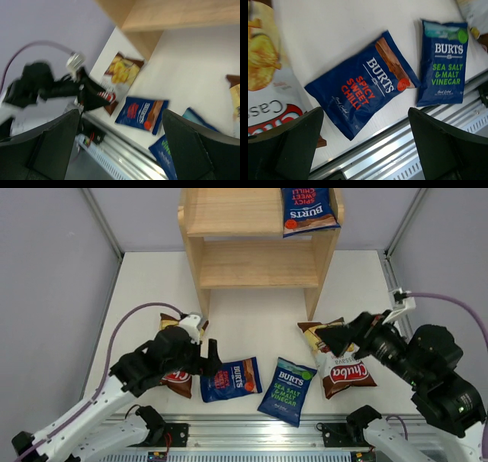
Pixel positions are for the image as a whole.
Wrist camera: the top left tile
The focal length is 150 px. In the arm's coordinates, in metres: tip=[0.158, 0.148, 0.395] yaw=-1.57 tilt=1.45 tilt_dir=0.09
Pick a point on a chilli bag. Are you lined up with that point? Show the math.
Chilli bag: pixel (142, 112)
Going straight down, the gripper lands at: (201, 154)
Gap right in the image ≈ -0.155 m
Gap up in the image ≈ 0.155 m
Image right, in the arm's axes = (cos(yaw), sin(yaw)) = (cos(-1.57), sin(-1.57)) = (0.001, -1.000)
Image up, in the arm's axes = (-sin(yaw), cos(yaw)) = (1.000, 0.001)
Move = gap right · image right + gap up · image up = -0.155 · (0.001, -1.000) + 0.155 · (1.000, 0.001) = (0.155, 0.155) m
Goal = tip + move = (0.158, 0.148) + (0.155, 0.155) = (0.313, 0.303) m
Length of the move = √(0.155² + 0.155²) = 0.219 m
Lined up (within 0.02 m)? 0.219 ≥ 0.02, so no
